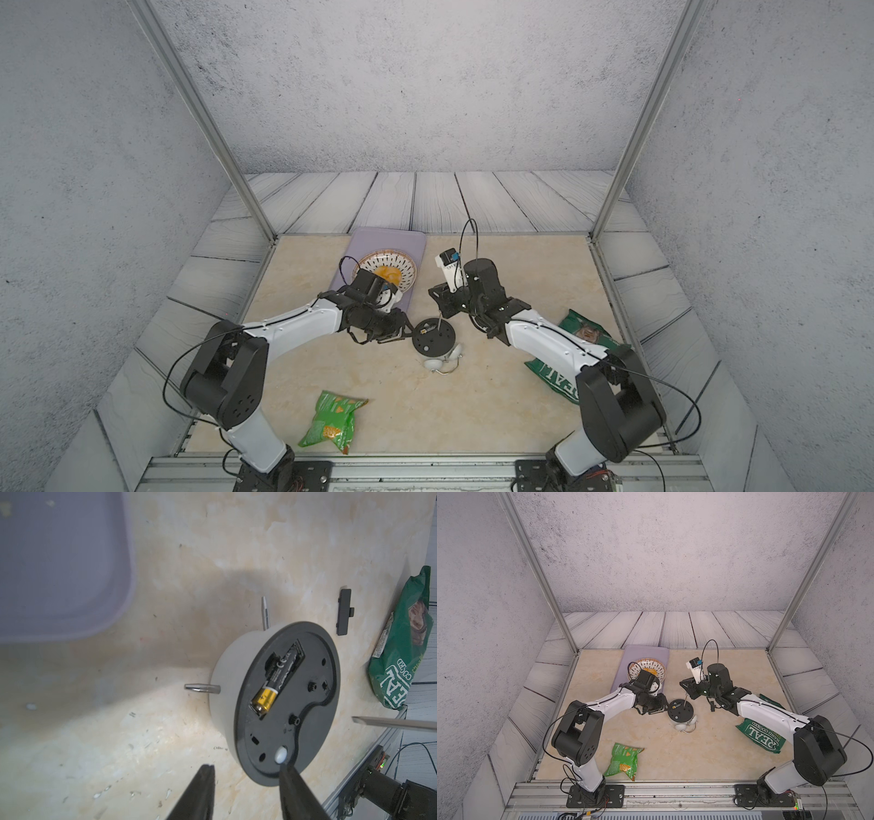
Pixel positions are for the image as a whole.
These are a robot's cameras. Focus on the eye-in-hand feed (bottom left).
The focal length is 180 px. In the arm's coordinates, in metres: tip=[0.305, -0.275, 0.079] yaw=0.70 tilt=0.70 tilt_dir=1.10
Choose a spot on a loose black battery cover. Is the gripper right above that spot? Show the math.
Loose black battery cover: at (345, 612)
Spot straight below the gripper: (191, 718)
Gap right in the picture: about 0.215 m
Gap up in the picture: about 0.081 m
Picture right, in the arm's axes = (cos(yaw), sin(yaw)) = (cos(0.70), sin(0.70)) = (0.765, 0.644)
Picture up, in the arm's axes = (-sin(yaw), cos(yaw)) = (-0.644, 0.765)
Move = gap right * picture right + gap up * picture up = 0.215 * (0.765, 0.644) + 0.081 * (-0.644, 0.765) = (0.112, 0.200) m
Goal = tip + move = (0.305, -0.275) + (0.112, 0.200) = (0.417, -0.075) m
Length of the move = sqrt(0.112^2 + 0.200^2) = 0.229 m
Lined up (within 0.02 m)? 0.229 >= 0.02, so no
